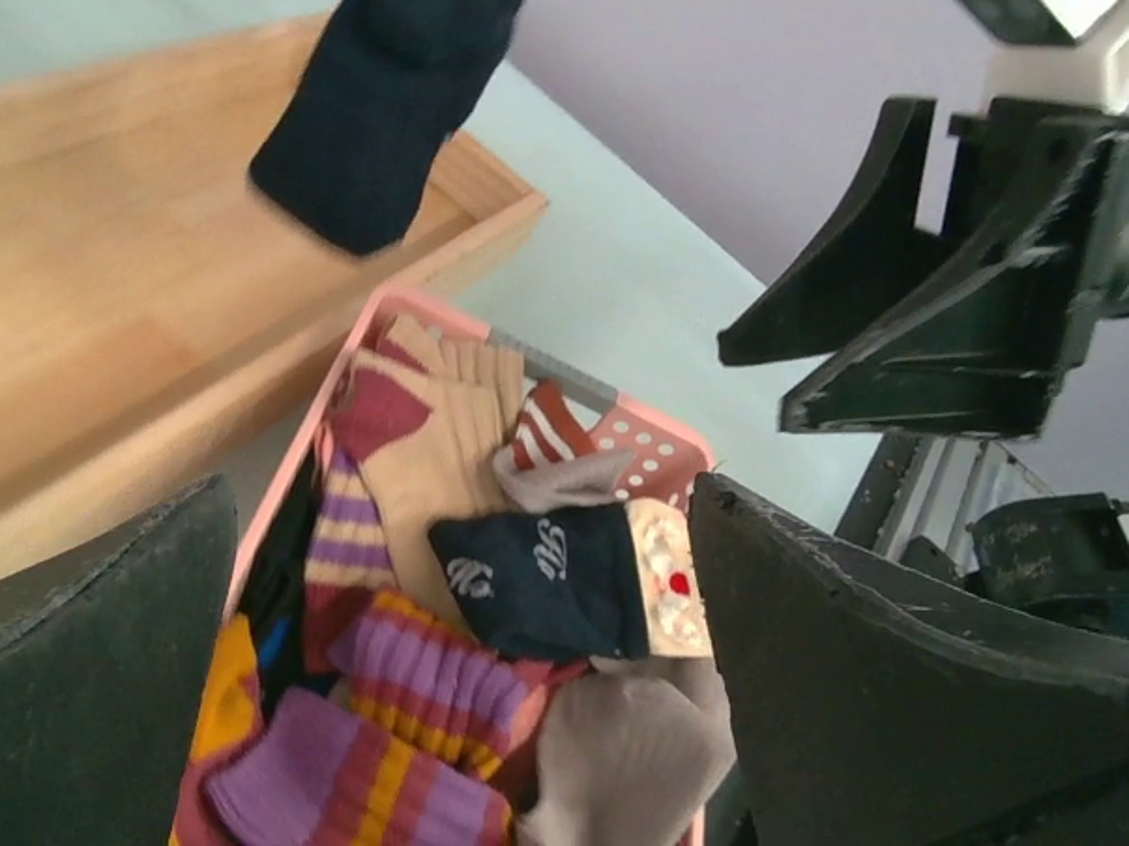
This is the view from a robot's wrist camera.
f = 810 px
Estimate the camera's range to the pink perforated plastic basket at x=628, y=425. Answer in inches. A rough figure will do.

roughly 18 in

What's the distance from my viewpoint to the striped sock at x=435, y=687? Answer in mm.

roughly 318 mm

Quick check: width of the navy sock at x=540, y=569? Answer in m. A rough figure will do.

roughly 0.09 m

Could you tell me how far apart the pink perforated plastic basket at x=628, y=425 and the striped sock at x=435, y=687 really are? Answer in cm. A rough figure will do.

roughly 20 cm

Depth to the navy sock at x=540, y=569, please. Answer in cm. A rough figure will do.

roughly 36 cm

